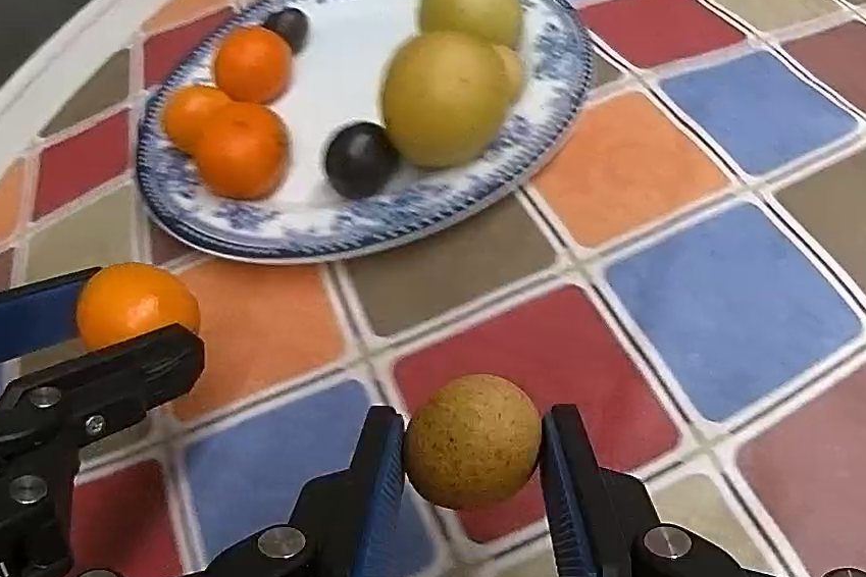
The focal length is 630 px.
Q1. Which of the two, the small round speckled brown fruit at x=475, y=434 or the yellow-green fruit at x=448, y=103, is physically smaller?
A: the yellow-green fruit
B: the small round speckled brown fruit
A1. B

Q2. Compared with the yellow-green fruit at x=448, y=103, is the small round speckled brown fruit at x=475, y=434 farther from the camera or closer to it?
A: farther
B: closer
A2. B

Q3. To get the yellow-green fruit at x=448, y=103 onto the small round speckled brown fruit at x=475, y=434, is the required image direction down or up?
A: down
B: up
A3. A

